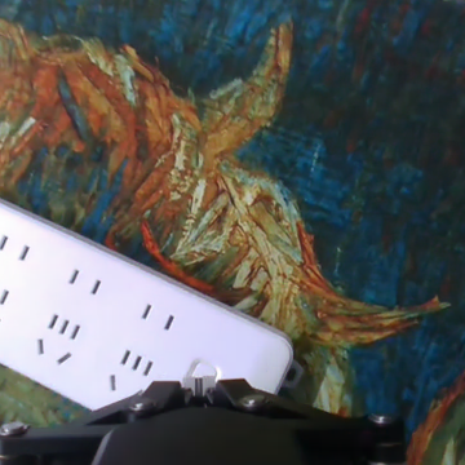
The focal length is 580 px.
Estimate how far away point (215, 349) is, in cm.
29.1
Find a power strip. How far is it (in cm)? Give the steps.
Position in the image: (71, 314)
Edges: (42, 384), (106, 249)
Apparent span = √((106 − 42)² + (384 − 249)²) = 149 px
True span ≈ 7.6 cm
Depth = focal length × true span / apparent span = 580 × 7.6 / 149 = 29.6 cm
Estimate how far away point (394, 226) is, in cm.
31.1
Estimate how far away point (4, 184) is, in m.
0.34
